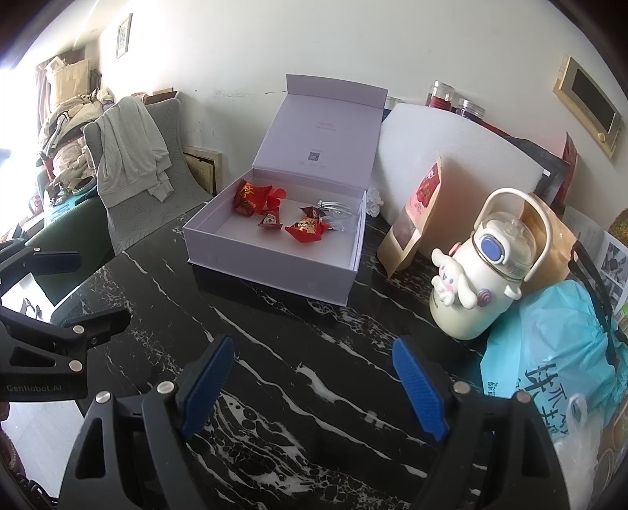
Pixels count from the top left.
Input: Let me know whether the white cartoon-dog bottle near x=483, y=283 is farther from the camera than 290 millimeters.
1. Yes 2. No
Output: 2. No
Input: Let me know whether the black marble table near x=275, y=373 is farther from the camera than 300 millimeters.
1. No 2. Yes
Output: 1. No
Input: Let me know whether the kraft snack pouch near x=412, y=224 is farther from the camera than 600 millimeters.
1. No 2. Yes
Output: 1. No
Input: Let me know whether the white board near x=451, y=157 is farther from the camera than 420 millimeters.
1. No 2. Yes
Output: 1. No
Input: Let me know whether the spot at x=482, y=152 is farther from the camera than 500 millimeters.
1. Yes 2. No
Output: 2. No
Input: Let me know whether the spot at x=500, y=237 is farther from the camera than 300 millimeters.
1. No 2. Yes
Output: 1. No
